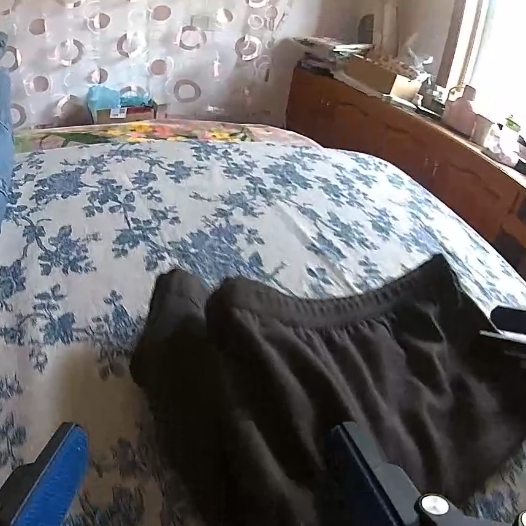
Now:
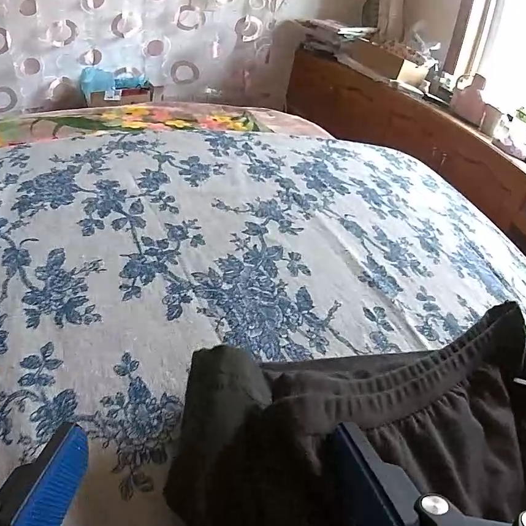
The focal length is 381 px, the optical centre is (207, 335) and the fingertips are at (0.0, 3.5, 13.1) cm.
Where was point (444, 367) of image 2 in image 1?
[366, 299]
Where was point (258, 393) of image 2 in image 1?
[199, 300]
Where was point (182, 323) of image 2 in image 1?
[156, 272]
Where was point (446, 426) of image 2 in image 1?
[364, 344]
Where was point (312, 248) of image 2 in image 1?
[269, 227]
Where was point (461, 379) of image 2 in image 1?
[384, 312]
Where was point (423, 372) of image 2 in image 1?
[347, 300]
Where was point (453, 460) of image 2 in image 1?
[370, 371]
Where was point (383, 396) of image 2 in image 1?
[308, 306]
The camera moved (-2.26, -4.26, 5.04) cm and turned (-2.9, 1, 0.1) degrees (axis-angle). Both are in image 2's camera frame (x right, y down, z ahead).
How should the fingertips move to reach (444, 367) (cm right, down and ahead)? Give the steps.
Same point in image 1: (366, 299)
Lens distortion: too large to triangulate
Depth by eye ≈ 13.9 cm
Right of the camera ≈ 10.1 cm
Down from the camera ≈ 1.3 cm
Offset = (right, down, depth) − fingertips = (10.1, 1.3, 13.9) − (0.0, 3.5, 13.1) = (10.1, -2.2, 0.8) cm
Would the fingertips close on that exact spot? no
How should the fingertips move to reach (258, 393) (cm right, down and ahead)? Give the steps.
Same point in image 1: (199, 300)
Lens distortion: small
Without the rotation = (199, 300) rotated by (2.9, -1, -0.1) degrees = (192, 280)
Shift in y = 280 − 393 = -113 px
Pixels from centre = 280 − 335 = -55 px
Depth = (focal length × move down − pixels from centre × move ahead) / shift = (381 × (-4.26) − (-55) × 5.04) / (-113) = (-1623.06 − (-277.2)) / (-113) = -1345.86 / (-113) = 11.9 cm
Right of the camera = (x − centre x) × depth / focal length = (258 − 207) × 11.9 / 381 = 1.6 cm
Down from the camera = (y − centre y) × depth / focal length = (393 − 335) × 11.9 / 381 = 1.8 cm
Offset = (right, down, depth) − fingertips = (1.6, 1.8, 11.9) − (0.0, 3.5, 13.1) = (1.6, -1.7, -1.2) cm
Would the fingertips close on that exact spot? no
